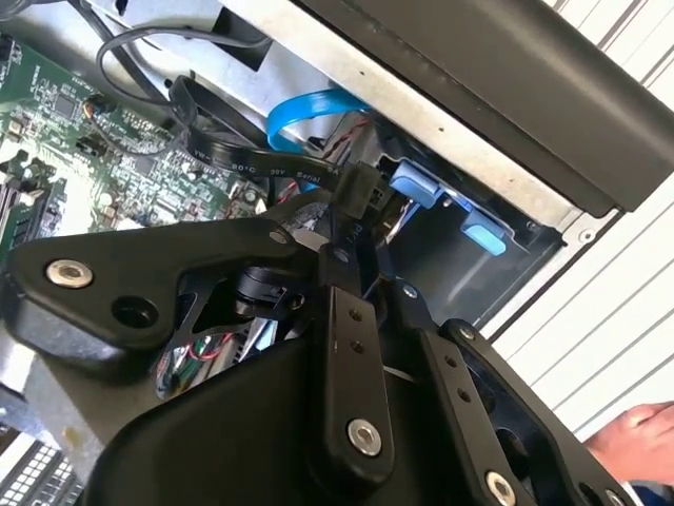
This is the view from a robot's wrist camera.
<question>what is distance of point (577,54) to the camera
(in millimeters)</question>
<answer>117</answer>
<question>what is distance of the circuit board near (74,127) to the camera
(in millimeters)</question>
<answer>277</answer>
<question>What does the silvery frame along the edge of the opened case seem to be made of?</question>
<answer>Bare metal</answer>
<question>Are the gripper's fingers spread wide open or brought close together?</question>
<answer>The gripper's fingers are brought close together, so it looks mostly closed.</answer>
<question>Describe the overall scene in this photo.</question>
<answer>A black gripper reaches into an opened computer case, with its fingertips near a black cable. Inside the case are a green circuit board, a blue cable and some blue plastic tabs. A person's hand is partly visible at the right, next to a white slatted surface.</answer>
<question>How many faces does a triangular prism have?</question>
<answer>Five faces</answer>
